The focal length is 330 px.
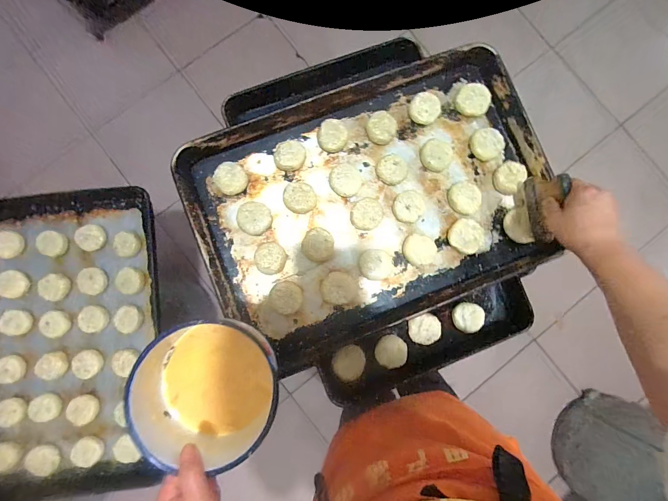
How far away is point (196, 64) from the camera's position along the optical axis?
130.2 centimetres

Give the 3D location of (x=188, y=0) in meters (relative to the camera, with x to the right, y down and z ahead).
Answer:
(-0.523, -0.899, 1.206)

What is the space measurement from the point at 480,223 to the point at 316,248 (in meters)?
0.31

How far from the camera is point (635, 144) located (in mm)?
1243

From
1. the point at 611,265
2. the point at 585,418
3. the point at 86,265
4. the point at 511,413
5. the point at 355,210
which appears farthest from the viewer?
the point at 511,413

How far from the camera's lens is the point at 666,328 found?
1.041 feet

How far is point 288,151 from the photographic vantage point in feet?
1.93

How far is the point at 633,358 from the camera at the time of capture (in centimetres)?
34.9

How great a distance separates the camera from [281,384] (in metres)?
1.16

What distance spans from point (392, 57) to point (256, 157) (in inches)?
13.06

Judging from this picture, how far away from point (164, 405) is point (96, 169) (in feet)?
4.05

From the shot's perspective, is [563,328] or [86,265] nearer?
[86,265]

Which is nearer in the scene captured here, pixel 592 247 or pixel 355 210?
pixel 592 247

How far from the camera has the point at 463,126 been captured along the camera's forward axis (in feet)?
2.06

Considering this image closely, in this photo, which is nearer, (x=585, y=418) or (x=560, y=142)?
(x=585, y=418)

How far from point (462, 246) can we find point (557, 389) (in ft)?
3.07

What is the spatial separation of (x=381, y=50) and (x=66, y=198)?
2.422ft

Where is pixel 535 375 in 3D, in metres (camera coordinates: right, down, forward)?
(0.722, 0.449, 1.200)

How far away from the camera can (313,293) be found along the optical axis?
592mm

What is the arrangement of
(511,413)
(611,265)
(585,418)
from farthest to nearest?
(511,413), (585,418), (611,265)

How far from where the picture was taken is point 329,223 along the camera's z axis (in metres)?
0.60

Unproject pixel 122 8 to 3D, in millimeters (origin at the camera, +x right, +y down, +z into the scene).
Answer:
(-740, -844, 1170)

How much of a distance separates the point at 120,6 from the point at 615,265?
1.58 m
